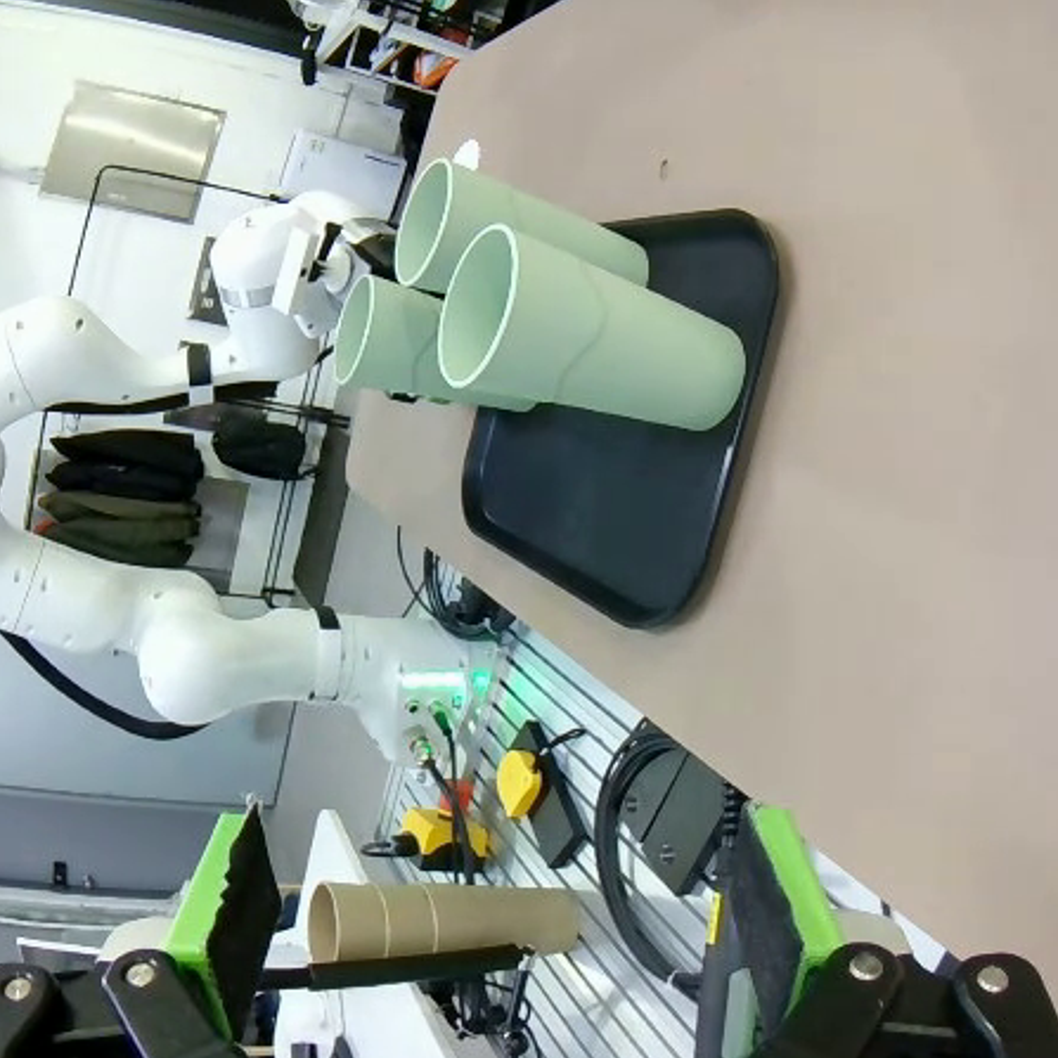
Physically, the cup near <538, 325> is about 17 centimetres in length.
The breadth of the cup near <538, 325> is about 7 centimetres.
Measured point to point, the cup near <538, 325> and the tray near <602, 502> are 21 centimetres apart.
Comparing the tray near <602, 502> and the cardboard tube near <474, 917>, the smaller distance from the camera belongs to the tray.
